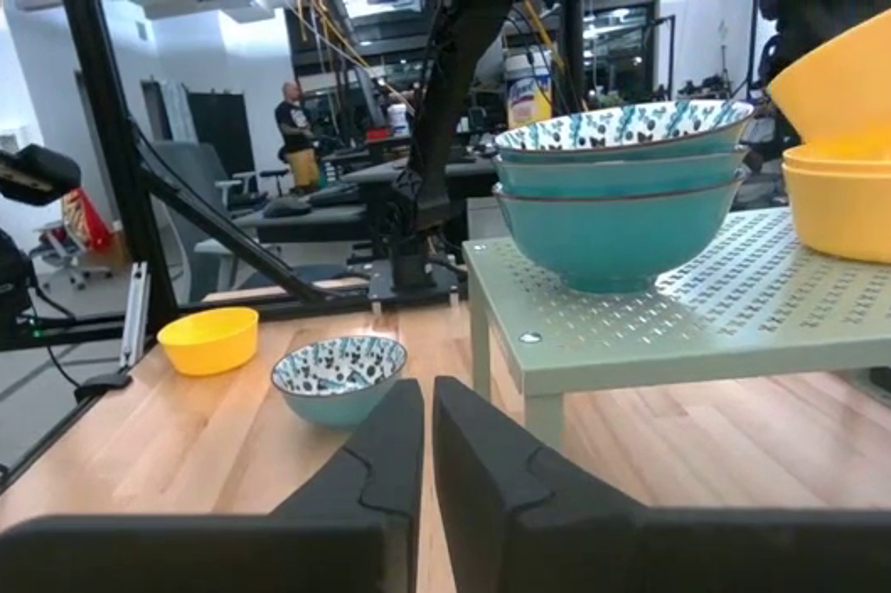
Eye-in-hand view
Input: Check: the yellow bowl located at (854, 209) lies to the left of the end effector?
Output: No.
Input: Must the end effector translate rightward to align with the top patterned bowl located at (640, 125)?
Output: Yes.
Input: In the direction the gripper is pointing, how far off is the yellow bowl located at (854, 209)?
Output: It's 17.2 cm.
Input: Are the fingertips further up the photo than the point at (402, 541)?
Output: Yes.
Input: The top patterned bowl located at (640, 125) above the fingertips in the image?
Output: Yes.
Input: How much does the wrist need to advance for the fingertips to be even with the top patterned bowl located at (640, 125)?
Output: 21.9 cm from the fingertips.
